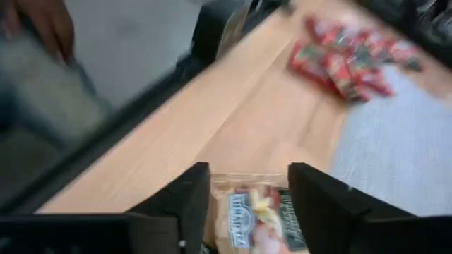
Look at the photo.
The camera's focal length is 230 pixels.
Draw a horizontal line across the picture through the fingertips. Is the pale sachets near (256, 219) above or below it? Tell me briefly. The pale sachets near (256, 219) appears below the fingertips in the picture.
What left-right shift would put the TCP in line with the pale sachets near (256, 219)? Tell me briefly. Approximately 0.008 m to the right.
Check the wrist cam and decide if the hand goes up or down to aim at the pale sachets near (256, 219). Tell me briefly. The gripper should go down.
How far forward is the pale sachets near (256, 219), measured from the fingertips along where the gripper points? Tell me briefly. 0.017 m or so.
